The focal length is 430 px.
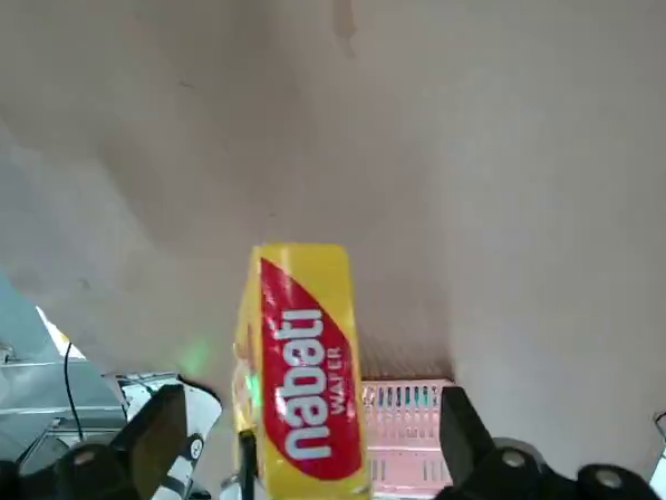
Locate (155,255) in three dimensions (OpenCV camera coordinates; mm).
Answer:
(-290, 8, 709)

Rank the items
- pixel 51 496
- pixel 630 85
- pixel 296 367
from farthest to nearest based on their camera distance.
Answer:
pixel 630 85 → pixel 296 367 → pixel 51 496

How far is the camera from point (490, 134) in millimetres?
507

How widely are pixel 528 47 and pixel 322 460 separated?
0.456 metres

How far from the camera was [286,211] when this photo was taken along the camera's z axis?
0.618 metres

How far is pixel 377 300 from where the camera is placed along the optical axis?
2.313 ft

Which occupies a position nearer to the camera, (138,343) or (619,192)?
(619,192)

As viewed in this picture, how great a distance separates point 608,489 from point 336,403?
92mm

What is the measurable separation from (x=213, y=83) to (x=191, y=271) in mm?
327

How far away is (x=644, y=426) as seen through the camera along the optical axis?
82.2 cm

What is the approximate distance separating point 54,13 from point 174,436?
1.815 ft

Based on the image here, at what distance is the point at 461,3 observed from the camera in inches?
16.89

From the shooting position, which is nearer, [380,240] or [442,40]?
[442,40]

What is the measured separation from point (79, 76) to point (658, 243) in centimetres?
77.5

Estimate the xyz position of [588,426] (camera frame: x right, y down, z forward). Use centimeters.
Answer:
(50.9, 35.3, 84.6)

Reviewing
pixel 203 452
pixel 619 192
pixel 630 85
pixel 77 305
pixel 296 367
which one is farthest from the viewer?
pixel 203 452

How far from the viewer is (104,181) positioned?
63.0 cm

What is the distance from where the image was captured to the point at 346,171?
1.852ft

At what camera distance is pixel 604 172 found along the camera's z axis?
1.696 feet

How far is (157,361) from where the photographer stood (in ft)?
2.979

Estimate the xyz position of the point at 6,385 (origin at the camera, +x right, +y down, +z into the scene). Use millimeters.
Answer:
(-1958, 813, 2593)

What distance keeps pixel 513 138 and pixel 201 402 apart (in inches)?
32.13

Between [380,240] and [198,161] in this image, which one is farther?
[380,240]
